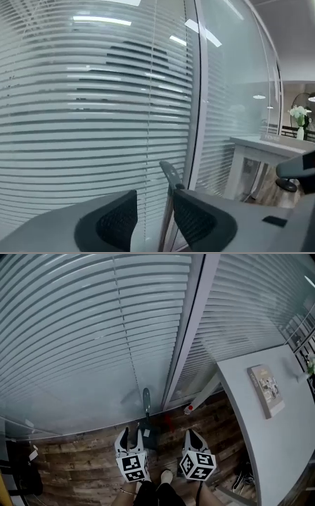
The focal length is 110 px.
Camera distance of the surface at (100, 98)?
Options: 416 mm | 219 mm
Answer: 219 mm
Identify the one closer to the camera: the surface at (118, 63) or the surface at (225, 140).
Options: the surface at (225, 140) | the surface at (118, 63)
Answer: the surface at (118, 63)
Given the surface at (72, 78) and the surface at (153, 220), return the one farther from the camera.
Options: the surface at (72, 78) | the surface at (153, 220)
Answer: the surface at (153, 220)
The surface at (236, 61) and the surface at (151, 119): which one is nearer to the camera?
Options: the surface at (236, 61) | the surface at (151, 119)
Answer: the surface at (151, 119)
